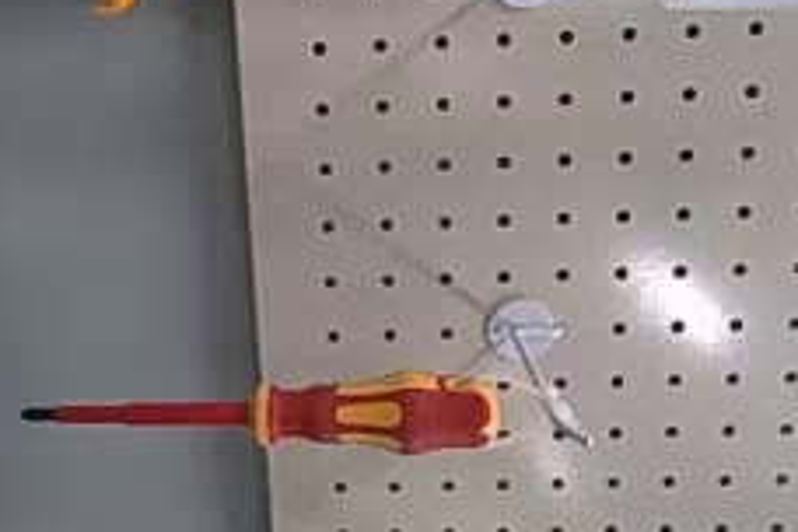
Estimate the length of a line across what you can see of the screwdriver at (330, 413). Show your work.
Real size: about 19.9 cm
Edges: (22, 413), (498, 413)
Size in pixels = 498 - 22 = 476 px
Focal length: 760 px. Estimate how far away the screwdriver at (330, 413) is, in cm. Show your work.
Depth = focal length * real size / size in pixels = 760 * 19.9 / 476 = 31.8 cm
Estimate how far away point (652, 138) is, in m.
0.360
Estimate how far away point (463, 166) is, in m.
0.369
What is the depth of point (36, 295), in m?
0.429
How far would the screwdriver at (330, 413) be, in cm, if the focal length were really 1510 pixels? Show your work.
Depth = focal length * real size / size in pixels = 1510 * 19.9 / 476 = 63.1 cm
